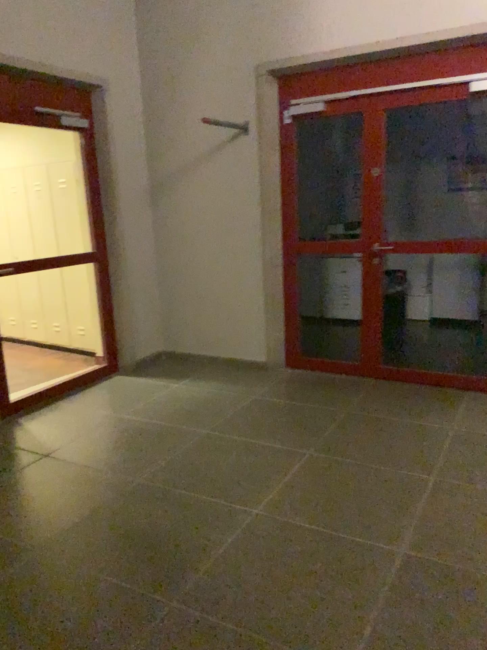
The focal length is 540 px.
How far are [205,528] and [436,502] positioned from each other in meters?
1.10

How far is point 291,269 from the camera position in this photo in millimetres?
4676

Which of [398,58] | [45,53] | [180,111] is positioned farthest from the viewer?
[180,111]

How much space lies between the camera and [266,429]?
3510 millimetres

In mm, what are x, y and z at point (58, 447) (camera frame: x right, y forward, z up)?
(-1151, 3385, -806)

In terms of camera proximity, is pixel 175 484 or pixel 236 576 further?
pixel 175 484

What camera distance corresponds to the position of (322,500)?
8.69 ft

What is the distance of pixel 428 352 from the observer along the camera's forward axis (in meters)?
4.79

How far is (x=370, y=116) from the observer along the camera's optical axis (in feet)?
13.2

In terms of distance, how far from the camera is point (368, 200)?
163 inches

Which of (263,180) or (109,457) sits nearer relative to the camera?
(109,457)

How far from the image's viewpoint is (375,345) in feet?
14.3

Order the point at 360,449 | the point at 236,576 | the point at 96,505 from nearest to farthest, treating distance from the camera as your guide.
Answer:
the point at 236,576 → the point at 96,505 → the point at 360,449

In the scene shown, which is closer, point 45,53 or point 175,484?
point 175,484

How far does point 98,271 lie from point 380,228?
2424mm

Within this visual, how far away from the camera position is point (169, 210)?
4.99m

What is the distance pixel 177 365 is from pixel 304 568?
2931 millimetres

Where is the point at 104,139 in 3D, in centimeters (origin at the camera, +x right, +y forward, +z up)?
(-118, 462, 152)

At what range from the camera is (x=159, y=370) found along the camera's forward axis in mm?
4801

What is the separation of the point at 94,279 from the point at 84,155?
1.06 metres

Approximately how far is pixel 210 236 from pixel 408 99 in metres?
1.94

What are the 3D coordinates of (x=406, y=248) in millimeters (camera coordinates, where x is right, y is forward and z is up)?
(1257, 4164, 530)

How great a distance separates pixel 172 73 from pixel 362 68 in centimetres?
167
